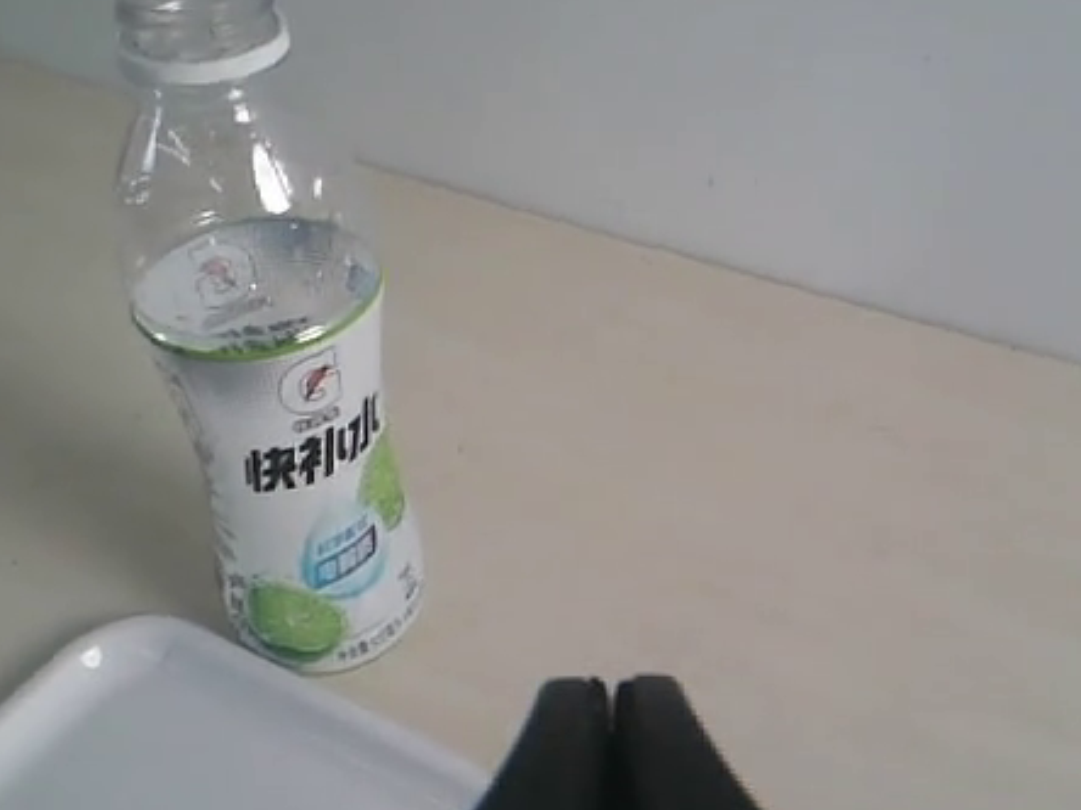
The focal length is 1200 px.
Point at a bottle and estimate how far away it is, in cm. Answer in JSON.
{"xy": [249, 273], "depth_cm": 28.7}
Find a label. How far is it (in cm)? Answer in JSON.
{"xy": [288, 426], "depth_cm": 31.9}
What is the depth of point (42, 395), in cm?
51.1
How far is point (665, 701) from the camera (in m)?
0.11
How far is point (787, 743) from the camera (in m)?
0.40
